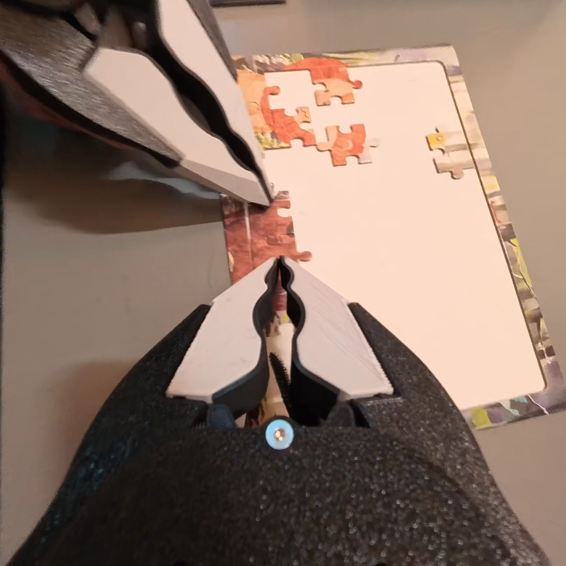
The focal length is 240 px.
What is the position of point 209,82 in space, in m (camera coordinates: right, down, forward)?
(-0.037, -0.099, 0.118)

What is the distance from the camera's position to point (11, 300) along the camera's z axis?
0.149 metres

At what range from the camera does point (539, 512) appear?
150 millimetres

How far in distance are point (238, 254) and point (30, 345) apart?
0.138 meters

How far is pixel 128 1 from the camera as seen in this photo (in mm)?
99

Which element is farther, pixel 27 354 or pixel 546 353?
pixel 546 353

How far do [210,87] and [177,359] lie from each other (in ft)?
0.424

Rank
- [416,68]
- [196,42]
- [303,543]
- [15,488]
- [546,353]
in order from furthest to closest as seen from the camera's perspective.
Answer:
[416,68] → [546,353] → [15,488] → [196,42] → [303,543]

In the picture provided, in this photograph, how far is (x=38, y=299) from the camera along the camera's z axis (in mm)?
150

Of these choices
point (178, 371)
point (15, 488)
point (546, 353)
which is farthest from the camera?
point (546, 353)

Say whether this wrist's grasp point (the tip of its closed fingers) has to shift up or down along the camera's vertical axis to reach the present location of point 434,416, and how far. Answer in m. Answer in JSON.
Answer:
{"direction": "down", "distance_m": 0.048}

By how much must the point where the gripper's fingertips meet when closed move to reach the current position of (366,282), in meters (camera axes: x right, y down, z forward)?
(0.060, 0.015, 0.017)

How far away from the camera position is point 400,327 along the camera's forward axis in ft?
0.542

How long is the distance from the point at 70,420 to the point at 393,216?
9.84 inches

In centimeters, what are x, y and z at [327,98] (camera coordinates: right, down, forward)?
(3.6, -14.9, 19.2)

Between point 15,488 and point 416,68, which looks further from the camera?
point 416,68

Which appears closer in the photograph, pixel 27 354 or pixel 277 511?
pixel 277 511

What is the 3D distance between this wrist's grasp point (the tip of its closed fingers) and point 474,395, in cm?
15.9

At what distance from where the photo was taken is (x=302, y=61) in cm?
19.6

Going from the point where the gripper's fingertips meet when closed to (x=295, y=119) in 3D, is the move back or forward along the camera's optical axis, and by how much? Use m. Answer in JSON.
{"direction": "forward", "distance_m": 0.035}

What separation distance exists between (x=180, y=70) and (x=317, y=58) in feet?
0.472

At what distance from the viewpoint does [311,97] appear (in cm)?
19.2

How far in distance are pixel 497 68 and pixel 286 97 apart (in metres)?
0.192

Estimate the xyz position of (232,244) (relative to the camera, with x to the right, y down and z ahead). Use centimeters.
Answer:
(-3.5, -2.7, 16.7)

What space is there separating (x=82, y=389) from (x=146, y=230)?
106 mm

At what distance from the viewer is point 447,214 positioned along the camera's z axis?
18.3 centimetres

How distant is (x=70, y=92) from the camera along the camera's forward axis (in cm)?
8.4
